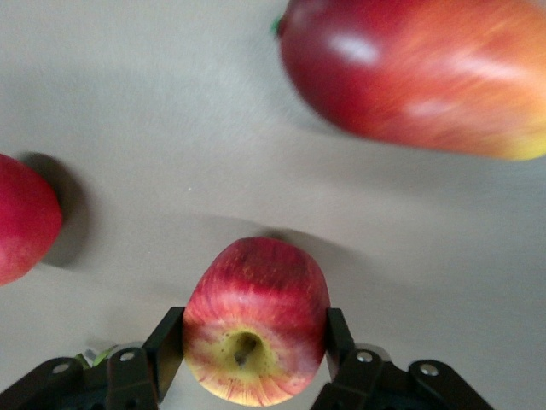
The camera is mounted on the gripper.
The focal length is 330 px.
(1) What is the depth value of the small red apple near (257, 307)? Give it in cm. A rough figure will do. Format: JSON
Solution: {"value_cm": 13}
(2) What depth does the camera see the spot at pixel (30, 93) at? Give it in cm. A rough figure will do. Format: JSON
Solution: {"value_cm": 21}
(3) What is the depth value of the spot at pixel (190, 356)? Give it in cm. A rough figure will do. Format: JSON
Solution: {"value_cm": 14}
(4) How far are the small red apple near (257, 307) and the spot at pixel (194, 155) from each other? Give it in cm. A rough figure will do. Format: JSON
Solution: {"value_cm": 10}
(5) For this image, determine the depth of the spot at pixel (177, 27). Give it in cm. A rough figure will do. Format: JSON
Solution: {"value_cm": 18}
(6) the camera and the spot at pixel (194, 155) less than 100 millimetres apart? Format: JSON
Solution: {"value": false}
